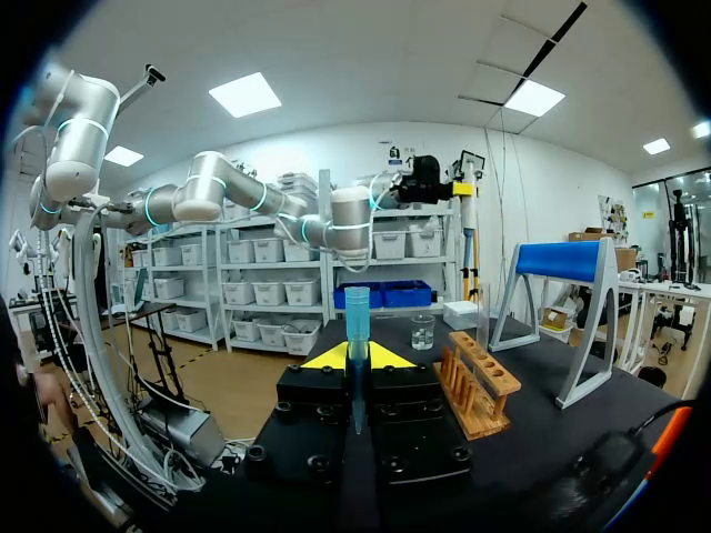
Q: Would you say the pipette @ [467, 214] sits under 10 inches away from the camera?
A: No
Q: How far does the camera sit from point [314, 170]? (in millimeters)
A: About 2585 millimeters
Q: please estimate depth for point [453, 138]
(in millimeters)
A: About 2491 millimeters
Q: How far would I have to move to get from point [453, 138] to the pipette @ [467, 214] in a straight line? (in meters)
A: About 2.688 meters
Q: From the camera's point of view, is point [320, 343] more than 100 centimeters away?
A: No
